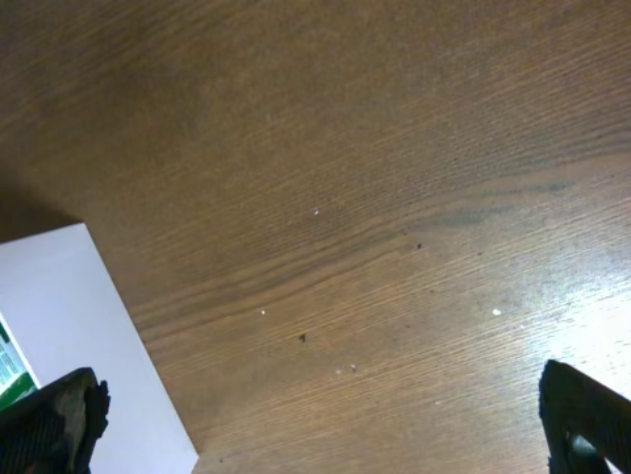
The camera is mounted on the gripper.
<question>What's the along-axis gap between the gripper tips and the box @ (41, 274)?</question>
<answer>About 13.0 centimetres.</answer>
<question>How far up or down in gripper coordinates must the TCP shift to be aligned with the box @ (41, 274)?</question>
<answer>Down 4.5 centimetres.</answer>
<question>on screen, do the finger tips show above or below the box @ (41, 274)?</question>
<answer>Below.</answer>
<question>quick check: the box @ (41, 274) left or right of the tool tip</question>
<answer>Left.</answer>
